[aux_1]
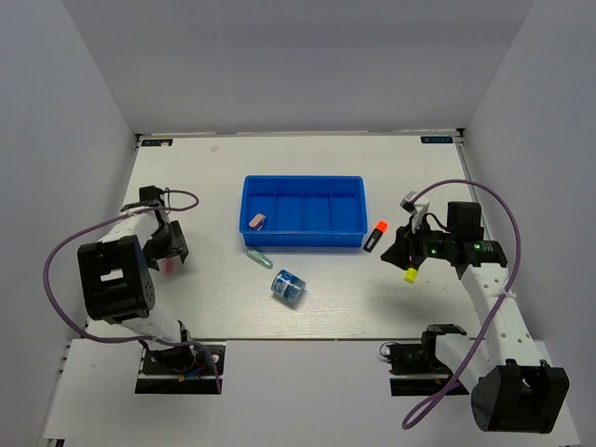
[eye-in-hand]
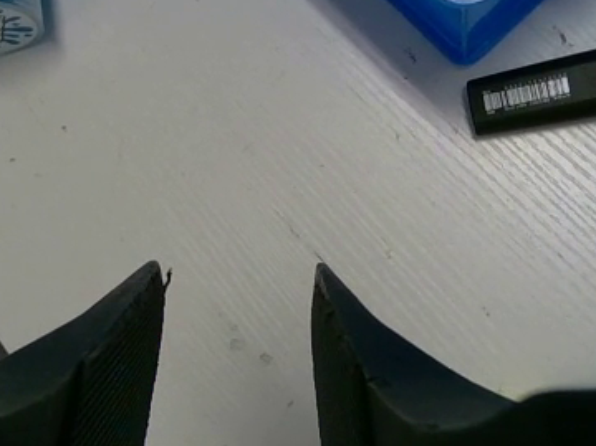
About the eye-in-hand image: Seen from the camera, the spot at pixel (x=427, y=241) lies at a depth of 11.1 inches.
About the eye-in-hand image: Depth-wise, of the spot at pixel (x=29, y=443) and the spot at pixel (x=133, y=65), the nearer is the spot at pixel (x=29, y=443).
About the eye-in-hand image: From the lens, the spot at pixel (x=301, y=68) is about 11.7 inches away.
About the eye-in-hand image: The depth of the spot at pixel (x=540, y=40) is 10.8 inches.
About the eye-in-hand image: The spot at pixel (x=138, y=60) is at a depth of 12.6 inches.
